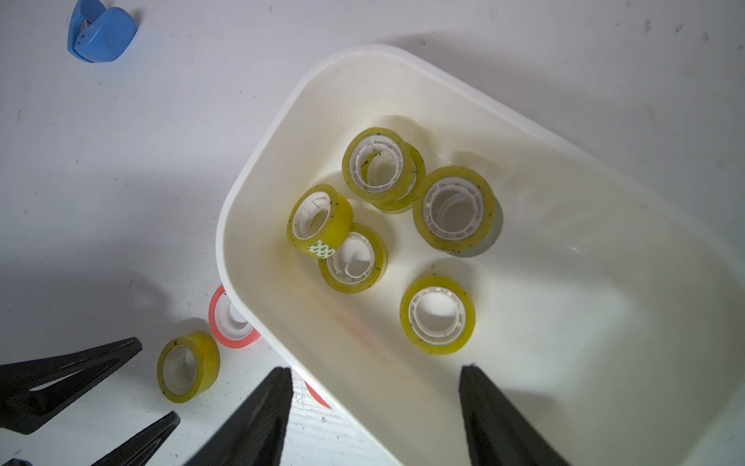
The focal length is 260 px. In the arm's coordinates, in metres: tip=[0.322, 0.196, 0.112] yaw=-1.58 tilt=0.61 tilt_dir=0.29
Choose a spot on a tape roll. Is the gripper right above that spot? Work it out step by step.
Tape roll: pixel (189, 355)
Where the gripper would land: (399, 325)
Error right in the picture ≈ -0.190 m
Error up in the picture ≈ -0.037 m
Picture right, in the arm's axes = (cos(yaw), sin(yaw)) = (cos(-1.58), sin(-1.58)) = (-0.009, -1.000)
Picture up, in the arm's axes = (-sin(yaw), cos(yaw)) = (1.000, -0.009)
Move = error right × picture right + error up × picture up = -0.190 × (-0.009, -1.000) + (-0.037) × (1.000, -0.009) = (-0.035, 0.190) m
Goal = tip + move = (0.322, 0.196) + (-0.035, 0.190) = (0.287, 0.386) m
Distance to move = √((-0.035)² + 0.190²) = 0.193 m
Lined up (within 0.02 m)? 0.193 ≥ 0.02, so no
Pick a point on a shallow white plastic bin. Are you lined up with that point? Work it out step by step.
Shallow white plastic bin: pixel (603, 287)
Where the gripper would land: (399, 325)
Error right in the picture ≈ 0.131 m
Error up in the picture ≈ 0.025 m
Picture right, in the arm's axes = (cos(yaw), sin(yaw)) = (cos(-1.58), sin(-1.58)) = (-0.009, -1.000)
Picture up, in the arm's axes = (-sin(yaw), cos(yaw)) = (1.000, -0.009)
Move = error right × picture right + error up × picture up = 0.131 × (-0.009, -1.000) + 0.025 × (1.000, -0.009) = (0.024, -0.131) m
Goal = tip + move = (0.322, 0.196) + (0.024, -0.131) = (0.346, 0.065) m
Distance to move = √(0.024² + (-0.131)²) = 0.133 m
Lined up (within 0.02 m)? 0.133 ≥ 0.02, so no
